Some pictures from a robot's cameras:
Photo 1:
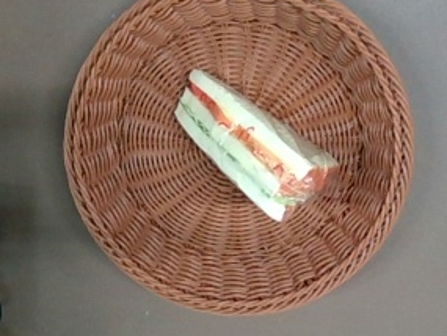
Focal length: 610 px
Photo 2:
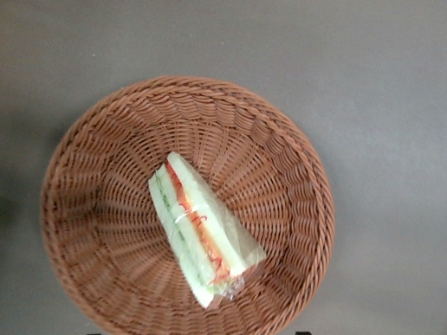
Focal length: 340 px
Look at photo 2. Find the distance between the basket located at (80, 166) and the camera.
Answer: 33.6 centimetres
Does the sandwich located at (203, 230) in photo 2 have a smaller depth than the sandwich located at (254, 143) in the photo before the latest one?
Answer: yep
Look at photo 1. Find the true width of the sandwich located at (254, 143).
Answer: 5.6 centimetres
